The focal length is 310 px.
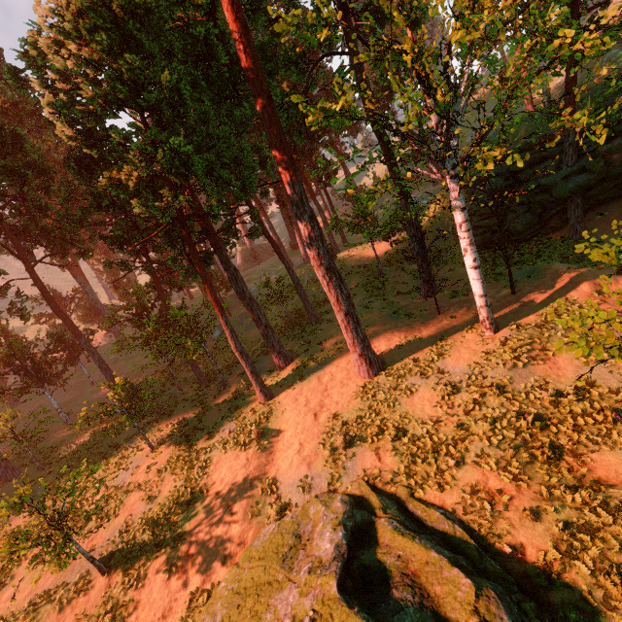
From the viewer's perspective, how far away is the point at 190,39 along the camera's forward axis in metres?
13.5

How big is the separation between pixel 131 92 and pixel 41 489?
25.1 metres

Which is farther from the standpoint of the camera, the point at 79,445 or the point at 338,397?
the point at 79,445

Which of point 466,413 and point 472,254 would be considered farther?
point 472,254

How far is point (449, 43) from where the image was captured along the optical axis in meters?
8.78

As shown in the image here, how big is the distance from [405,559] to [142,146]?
15981mm

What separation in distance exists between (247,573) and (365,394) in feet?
29.0

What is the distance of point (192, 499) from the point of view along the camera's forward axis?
1487cm

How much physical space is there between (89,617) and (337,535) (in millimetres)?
11591

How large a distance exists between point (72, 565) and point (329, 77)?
58.9 meters

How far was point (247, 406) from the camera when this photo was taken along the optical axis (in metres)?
19.9

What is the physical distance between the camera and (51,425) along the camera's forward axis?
2958 centimetres

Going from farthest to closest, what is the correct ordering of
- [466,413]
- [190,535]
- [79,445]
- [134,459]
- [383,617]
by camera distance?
[79,445] > [134,459] > [190,535] > [466,413] > [383,617]

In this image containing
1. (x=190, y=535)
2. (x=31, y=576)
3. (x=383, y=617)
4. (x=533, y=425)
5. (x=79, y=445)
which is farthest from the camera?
(x=79, y=445)

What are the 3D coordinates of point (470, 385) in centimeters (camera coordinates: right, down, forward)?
(691, 321, 1345)

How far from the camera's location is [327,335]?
74.1 ft

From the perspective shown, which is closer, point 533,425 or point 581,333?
point 533,425

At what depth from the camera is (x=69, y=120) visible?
21016 millimetres

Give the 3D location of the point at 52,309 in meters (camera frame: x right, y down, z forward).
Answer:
(-20.98, -0.12, 25.28)

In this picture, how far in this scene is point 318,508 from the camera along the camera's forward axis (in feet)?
34.7

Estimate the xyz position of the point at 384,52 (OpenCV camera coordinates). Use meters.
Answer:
(3.04, -10.68, 12.87)

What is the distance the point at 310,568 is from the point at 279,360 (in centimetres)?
1444

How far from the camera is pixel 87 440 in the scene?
25188 millimetres
